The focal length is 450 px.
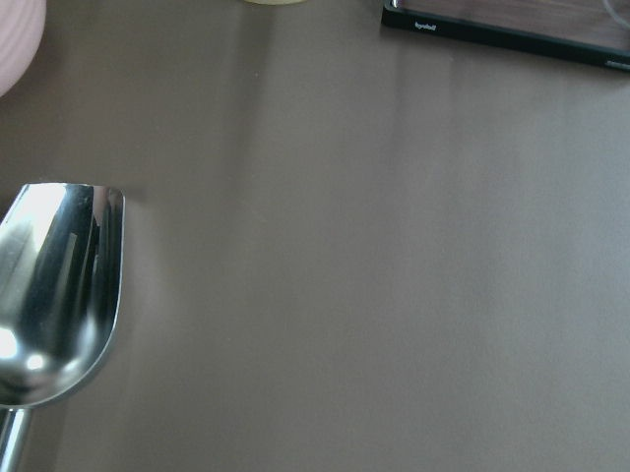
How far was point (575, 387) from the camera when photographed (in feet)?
0.972

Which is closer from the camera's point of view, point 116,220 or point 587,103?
point 116,220

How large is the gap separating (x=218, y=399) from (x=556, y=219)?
0.855 feet

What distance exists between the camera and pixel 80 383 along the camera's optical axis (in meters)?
0.250

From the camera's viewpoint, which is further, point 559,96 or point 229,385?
point 559,96

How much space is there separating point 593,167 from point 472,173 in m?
0.088

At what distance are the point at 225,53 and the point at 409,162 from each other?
16.0cm

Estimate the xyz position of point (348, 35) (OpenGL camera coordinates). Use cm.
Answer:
(2.5, 15.1, -34.6)

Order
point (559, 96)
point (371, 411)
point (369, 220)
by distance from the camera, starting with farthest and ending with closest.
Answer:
1. point (559, 96)
2. point (369, 220)
3. point (371, 411)

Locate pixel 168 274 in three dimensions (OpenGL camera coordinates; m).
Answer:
(-0.100, -0.027, -0.308)

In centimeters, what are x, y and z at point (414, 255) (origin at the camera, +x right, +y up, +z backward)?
(6.8, -1.4, -31.3)

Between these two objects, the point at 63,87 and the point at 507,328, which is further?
the point at 63,87

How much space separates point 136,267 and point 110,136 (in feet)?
0.325

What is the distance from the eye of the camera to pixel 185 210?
0.317 metres

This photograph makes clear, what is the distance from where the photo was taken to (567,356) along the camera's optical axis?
30.0 cm

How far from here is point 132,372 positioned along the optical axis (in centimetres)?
29.5

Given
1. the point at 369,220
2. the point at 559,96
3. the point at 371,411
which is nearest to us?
the point at 371,411

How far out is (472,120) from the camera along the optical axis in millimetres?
333

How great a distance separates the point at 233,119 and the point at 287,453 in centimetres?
23.0

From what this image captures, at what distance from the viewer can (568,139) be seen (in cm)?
33.1

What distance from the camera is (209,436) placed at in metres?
0.288

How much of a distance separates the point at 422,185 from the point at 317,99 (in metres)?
0.099

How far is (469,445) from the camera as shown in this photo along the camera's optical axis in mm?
288
